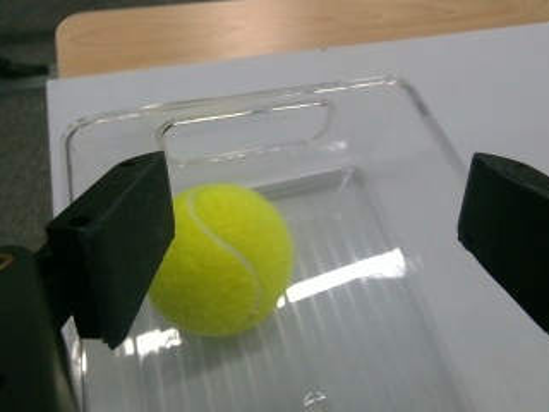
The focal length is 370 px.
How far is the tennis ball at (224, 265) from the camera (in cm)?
16.0
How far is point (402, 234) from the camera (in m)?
0.225
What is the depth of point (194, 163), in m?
0.227
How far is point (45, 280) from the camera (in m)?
0.067
